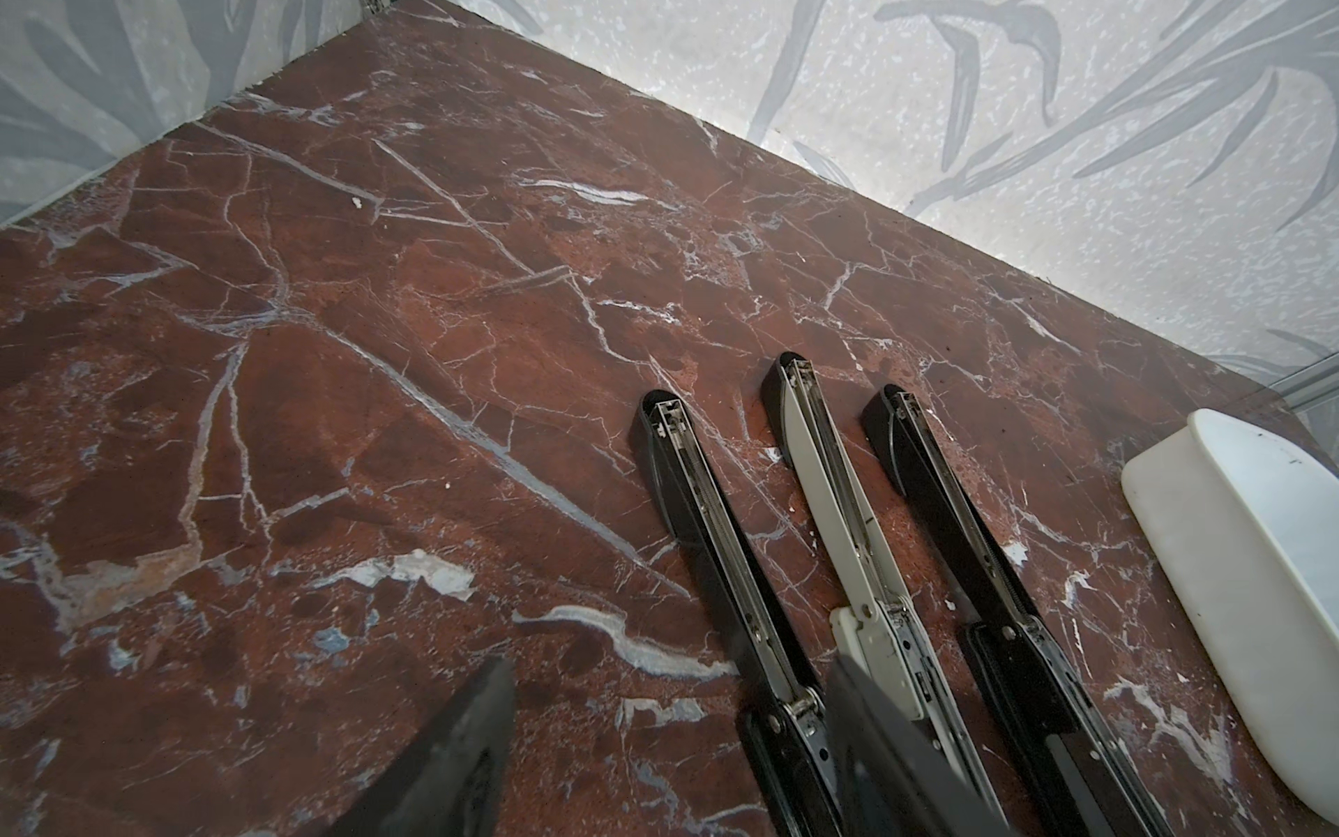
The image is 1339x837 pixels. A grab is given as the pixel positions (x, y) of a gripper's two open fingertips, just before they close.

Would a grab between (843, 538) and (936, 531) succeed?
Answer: No

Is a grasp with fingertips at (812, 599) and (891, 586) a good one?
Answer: Yes

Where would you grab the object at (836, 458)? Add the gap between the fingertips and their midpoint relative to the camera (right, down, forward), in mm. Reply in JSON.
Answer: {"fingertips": [[752, 485], [881, 516]], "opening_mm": 82, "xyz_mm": [85, 44, 262]}

